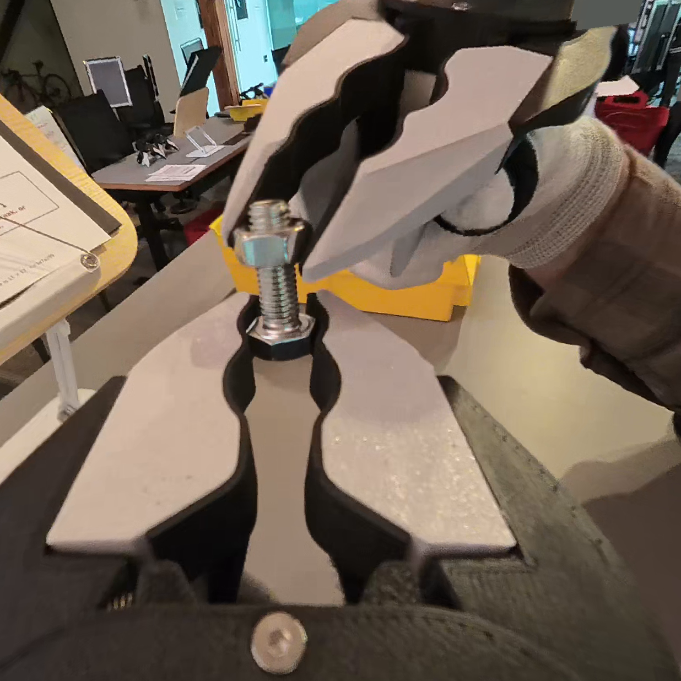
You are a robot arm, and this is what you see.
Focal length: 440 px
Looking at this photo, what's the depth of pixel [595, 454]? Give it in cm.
36.8 cm
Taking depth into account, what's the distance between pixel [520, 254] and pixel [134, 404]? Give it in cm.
21.7 cm
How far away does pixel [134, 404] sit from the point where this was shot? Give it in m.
0.082 m
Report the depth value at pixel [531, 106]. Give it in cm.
11.9 cm
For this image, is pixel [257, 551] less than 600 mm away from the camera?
yes
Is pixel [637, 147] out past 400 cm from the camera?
no
